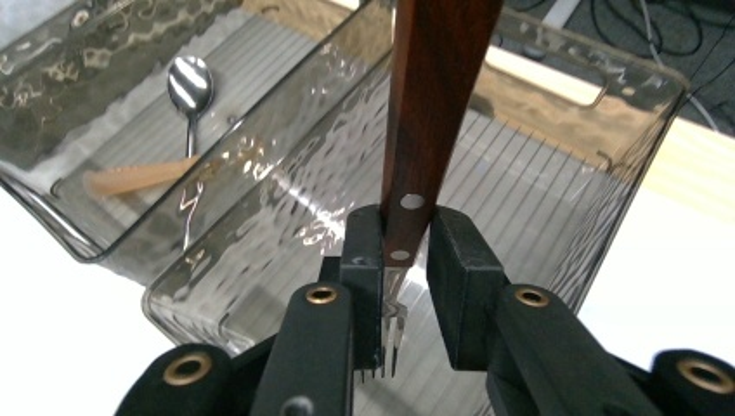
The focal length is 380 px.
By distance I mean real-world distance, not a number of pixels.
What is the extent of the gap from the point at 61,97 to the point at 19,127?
0.114 ft

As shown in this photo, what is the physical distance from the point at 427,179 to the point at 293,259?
0.182m

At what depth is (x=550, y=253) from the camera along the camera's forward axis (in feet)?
0.787

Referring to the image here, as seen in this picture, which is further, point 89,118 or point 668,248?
point 89,118

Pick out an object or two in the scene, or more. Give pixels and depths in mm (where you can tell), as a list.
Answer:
- pale utensil (139, 179): 271 mm
- dark wooden handle (434, 104)
- tines (390, 347)
- spoon (189, 87): 300 mm

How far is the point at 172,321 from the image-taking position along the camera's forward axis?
0.555 feet

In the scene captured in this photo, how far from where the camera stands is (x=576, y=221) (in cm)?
24.9

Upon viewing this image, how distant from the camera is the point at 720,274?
0.762 feet

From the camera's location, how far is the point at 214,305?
21.6 centimetres

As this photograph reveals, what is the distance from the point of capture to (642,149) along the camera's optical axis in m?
0.201

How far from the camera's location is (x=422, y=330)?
22.3 centimetres

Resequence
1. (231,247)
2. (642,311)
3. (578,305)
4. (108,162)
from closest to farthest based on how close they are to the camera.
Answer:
1. (578,305)
2. (231,247)
3. (642,311)
4. (108,162)

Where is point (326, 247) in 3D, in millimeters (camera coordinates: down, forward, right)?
(26, 249, -27)

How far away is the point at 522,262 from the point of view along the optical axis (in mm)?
238

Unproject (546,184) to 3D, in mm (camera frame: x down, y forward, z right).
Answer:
(-16, 262, 125)

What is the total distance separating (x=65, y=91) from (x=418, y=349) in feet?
1.037

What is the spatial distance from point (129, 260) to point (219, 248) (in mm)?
46

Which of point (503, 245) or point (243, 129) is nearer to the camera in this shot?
point (243, 129)
